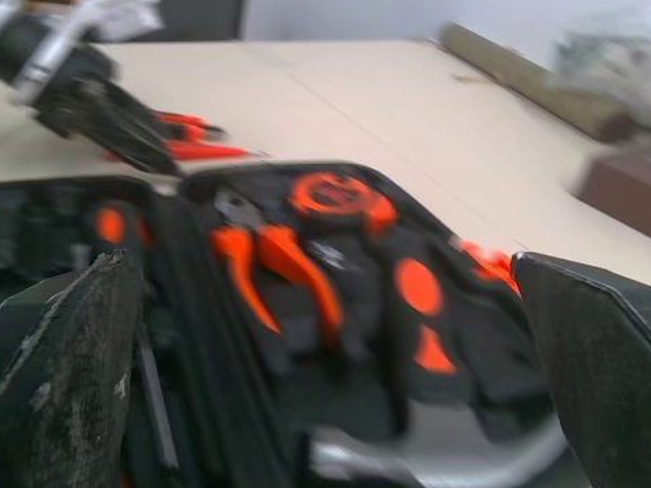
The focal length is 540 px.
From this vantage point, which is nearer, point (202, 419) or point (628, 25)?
point (202, 419)

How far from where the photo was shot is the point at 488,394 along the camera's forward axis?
22.8 cm

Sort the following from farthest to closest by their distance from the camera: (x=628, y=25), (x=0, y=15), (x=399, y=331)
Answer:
(x=628, y=25) → (x=0, y=15) → (x=399, y=331)

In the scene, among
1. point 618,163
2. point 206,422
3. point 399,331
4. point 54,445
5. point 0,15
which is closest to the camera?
point 54,445

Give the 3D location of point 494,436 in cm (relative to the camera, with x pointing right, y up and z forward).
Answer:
(6.4, -7.4, 21.5)

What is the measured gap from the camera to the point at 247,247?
0.287 metres

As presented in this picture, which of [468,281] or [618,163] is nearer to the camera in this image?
[468,281]

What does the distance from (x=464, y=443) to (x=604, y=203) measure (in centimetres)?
31.6

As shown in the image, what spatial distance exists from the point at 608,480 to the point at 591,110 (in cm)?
58.9

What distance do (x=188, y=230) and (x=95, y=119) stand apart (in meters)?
0.120

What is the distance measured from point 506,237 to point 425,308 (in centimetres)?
16.5

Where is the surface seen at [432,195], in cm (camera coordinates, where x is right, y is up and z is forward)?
(8.3, 4.0, 43.0)

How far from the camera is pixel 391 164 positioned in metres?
0.465

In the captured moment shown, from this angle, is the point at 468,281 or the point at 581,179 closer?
the point at 468,281

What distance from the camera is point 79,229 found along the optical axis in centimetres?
28.9

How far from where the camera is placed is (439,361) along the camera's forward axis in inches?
9.11

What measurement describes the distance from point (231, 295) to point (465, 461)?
11.9cm

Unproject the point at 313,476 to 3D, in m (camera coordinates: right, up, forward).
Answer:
(-0.004, -0.079, 0.187)

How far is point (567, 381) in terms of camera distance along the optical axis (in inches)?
3.37

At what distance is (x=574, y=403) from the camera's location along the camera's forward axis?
83 millimetres

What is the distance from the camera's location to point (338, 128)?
1.707 ft

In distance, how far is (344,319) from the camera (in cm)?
24.9

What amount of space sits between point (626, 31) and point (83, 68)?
526 mm
